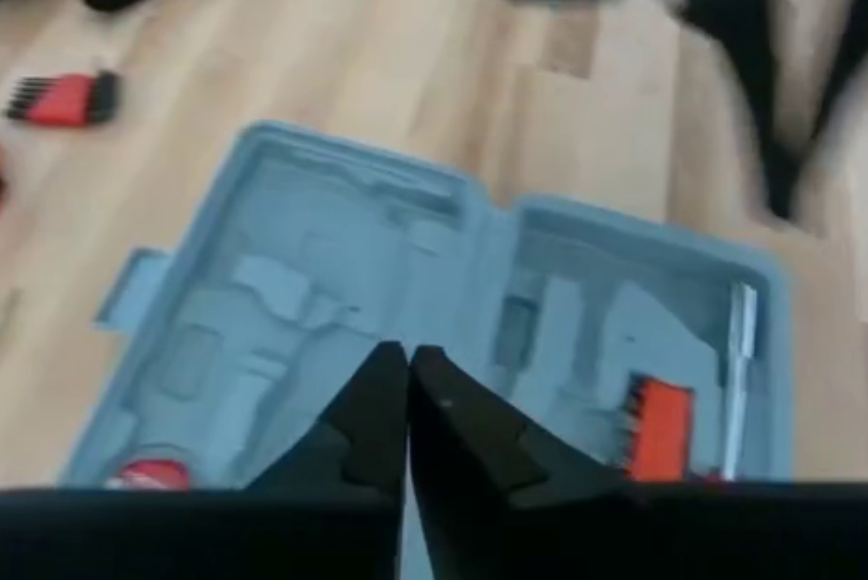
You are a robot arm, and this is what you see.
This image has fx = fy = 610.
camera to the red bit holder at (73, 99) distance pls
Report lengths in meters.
0.328 meters, roughly.
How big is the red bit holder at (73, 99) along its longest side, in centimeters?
Around 6.1 centimeters long.
